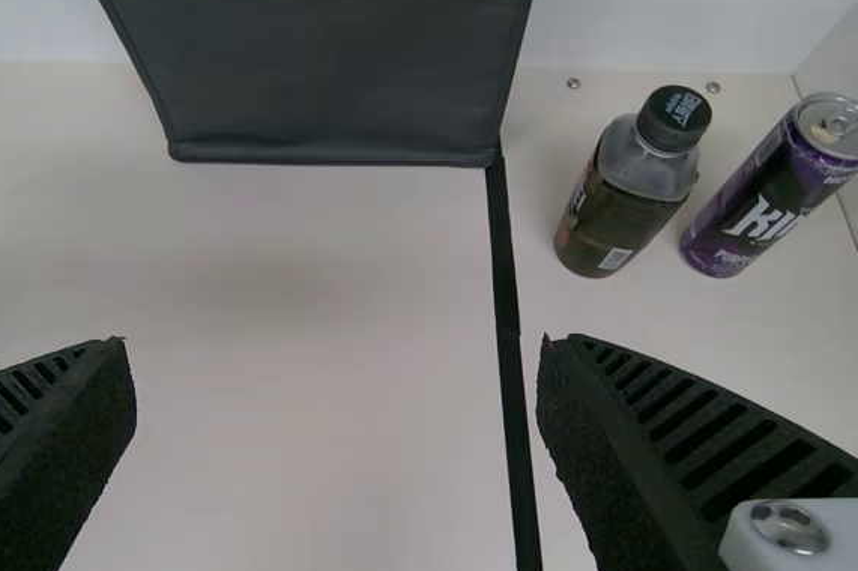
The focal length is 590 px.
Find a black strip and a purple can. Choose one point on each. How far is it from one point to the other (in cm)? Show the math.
Black strip: pixel (511, 362), depth ~ 46.2 cm
Purple can: pixel (783, 181), depth ~ 38.8 cm
Difference in the image plane ~ 20.8 cm
Depth difference = 46.2 - 38.8 = 7.4 cm
Distance = sqrt(difference in the image plane**2 + depth difference**2) = sqrt(20.8**2 + 7.4**2) = 22.1 cm
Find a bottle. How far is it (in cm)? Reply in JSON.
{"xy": [628, 187], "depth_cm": 38.7}
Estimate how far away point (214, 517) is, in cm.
41.2
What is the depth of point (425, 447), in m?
0.435
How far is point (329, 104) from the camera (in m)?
0.482
